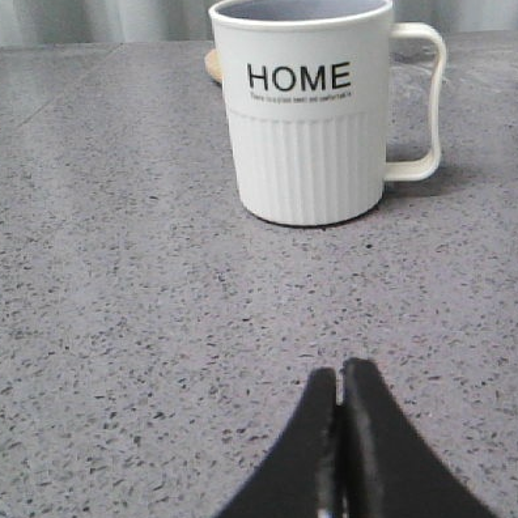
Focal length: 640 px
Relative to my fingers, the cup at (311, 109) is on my left.
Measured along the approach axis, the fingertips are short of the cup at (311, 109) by 17.9 cm.
